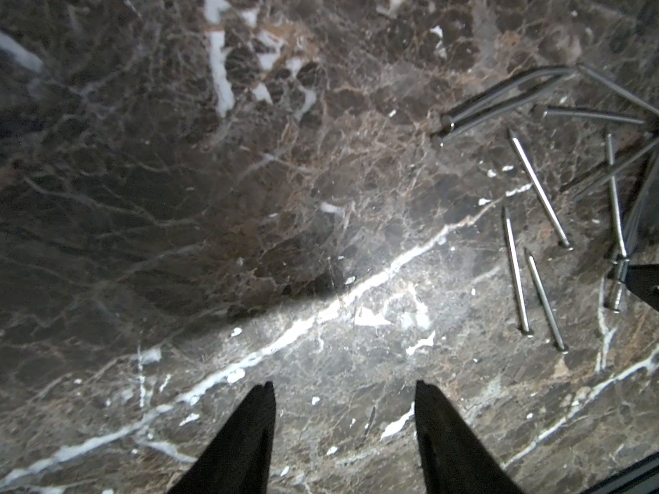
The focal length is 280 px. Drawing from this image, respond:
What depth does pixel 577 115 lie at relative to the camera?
0.421ft

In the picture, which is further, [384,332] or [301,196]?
[384,332]

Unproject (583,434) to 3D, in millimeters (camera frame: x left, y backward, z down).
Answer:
(-190, -199, 131)

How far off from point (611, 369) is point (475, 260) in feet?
0.50

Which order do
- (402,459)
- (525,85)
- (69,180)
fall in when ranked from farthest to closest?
(402,459) → (525,85) → (69,180)

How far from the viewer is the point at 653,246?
0.543 feet

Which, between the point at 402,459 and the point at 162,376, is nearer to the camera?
the point at 162,376

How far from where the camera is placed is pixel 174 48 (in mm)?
97

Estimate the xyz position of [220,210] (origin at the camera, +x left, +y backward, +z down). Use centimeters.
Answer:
(4.2, -11.2, -1.4)

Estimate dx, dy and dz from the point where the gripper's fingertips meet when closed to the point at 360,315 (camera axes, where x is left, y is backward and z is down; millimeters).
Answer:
(-10, -40, -17)

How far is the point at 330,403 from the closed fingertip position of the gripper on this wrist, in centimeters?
5.7

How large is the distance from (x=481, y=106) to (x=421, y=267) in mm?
74

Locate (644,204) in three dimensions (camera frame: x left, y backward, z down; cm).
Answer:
(-19.0, -15.5, -2.4)

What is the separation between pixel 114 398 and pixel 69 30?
0.420 feet

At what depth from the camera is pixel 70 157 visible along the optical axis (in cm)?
9.9

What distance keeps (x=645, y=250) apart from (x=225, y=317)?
0.25 metres

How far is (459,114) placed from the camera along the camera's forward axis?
0.380ft

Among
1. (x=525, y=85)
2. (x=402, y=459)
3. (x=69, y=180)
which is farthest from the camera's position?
(x=402, y=459)

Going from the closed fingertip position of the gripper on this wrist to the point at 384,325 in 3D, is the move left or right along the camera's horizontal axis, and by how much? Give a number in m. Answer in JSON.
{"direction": "right", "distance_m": 0.022}

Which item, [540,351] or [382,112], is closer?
[382,112]

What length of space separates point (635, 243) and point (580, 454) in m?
0.16

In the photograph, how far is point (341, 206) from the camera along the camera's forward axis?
0.12 m

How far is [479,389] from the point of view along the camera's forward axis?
16.5cm

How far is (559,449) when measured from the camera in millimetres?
197

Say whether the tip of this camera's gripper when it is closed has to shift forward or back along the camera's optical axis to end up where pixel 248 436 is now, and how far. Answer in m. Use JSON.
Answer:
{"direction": "back", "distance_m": 0.022}

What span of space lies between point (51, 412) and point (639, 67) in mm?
311

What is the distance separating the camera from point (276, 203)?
11.6cm
